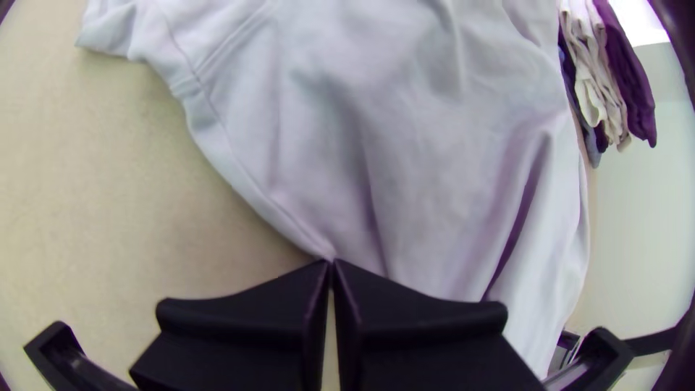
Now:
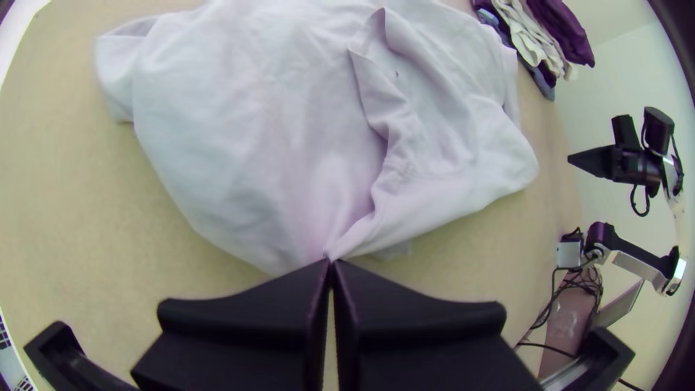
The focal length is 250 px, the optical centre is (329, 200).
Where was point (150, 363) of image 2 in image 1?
on the gripper
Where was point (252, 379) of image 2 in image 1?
on the gripper
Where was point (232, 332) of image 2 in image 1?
on the gripper
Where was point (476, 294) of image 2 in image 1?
out of view
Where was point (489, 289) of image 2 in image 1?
out of view
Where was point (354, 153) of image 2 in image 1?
hidden
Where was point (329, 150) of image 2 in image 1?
hidden
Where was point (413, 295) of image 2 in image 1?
on the gripper
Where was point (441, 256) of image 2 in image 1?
out of view
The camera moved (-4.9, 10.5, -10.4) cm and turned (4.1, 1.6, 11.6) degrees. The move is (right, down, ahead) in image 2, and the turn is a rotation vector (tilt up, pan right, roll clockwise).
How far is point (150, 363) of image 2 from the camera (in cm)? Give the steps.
Match in image 1: it moves with the camera, so can't triangulate
Estimated depth ≈ 2.9 cm
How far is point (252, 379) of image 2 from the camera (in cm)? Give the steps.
Match in image 1: it moves with the camera, so can't triangulate
Estimated depth ≈ 3.2 cm
